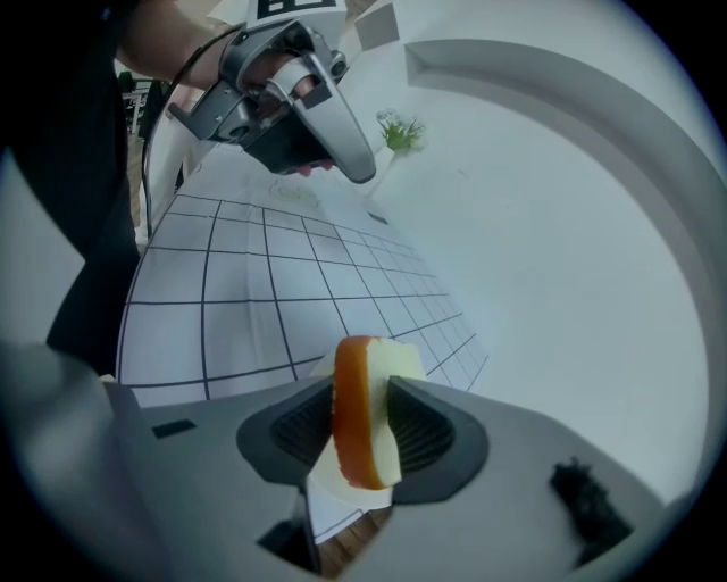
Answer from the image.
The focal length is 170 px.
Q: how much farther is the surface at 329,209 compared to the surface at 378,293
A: 0.098 m farther.
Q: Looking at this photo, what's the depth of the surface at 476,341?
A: The surface at 476,341 sits about 0.392 m away.
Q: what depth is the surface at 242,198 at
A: It's roughly 0.230 m from the lens.
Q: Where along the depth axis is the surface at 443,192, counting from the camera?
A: Looks like 0.470 m.
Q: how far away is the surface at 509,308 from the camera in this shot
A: The surface at 509,308 sits about 0.352 m away.
